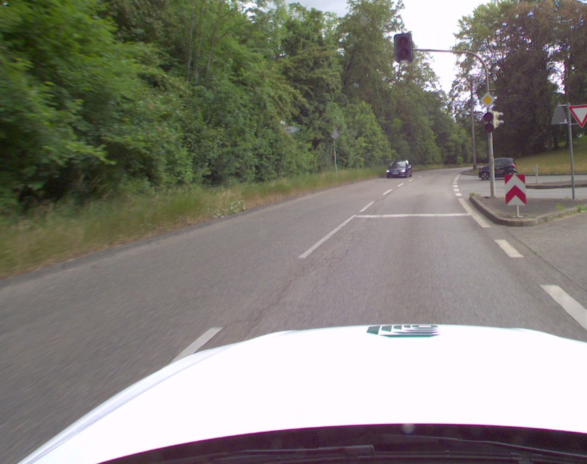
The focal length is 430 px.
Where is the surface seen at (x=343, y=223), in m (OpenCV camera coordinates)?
(1.35, -0.24, 11.37)

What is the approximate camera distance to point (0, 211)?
27.5ft

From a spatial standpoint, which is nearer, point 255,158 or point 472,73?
point 255,158

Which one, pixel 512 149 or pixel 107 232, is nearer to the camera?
pixel 107 232

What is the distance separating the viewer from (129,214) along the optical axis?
9324mm

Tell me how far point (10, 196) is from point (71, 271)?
1.90 m

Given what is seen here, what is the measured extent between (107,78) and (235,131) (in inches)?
317

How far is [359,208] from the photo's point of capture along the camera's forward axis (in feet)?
48.3

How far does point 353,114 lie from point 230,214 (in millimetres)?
27243

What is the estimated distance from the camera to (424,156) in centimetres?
6562

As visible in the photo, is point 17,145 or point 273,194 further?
point 273,194

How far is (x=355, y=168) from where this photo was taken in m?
34.0

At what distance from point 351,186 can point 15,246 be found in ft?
68.9

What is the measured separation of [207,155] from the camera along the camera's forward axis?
14.5 metres

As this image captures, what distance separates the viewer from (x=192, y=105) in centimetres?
1520

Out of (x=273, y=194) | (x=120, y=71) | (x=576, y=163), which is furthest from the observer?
(x=576, y=163)

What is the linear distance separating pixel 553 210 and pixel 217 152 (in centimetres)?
1011

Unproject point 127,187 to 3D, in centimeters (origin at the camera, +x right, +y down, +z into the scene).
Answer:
(-358, -109, 1094)

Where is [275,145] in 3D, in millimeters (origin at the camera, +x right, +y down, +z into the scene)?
(-632, -3624, 18603)

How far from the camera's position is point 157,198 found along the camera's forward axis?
35.3 ft

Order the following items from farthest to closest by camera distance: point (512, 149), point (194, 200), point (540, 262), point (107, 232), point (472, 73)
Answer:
point (472, 73) > point (512, 149) > point (194, 200) > point (107, 232) > point (540, 262)

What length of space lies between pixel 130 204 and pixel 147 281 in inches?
189

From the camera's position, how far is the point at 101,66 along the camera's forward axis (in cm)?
958
